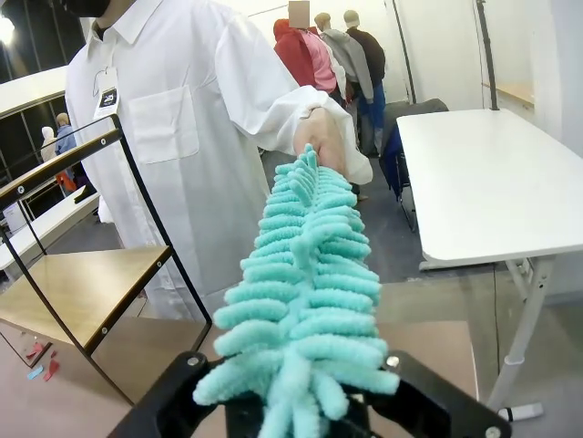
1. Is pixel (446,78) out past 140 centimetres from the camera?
yes
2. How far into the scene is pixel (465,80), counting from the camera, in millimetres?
2941 millimetres or so.
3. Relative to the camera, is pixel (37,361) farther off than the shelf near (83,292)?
yes
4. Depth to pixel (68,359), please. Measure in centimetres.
About 50.6 centimetres.
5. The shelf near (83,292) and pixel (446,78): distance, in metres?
Straight line: 3.640 metres.
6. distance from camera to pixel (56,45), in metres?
4.684 metres.
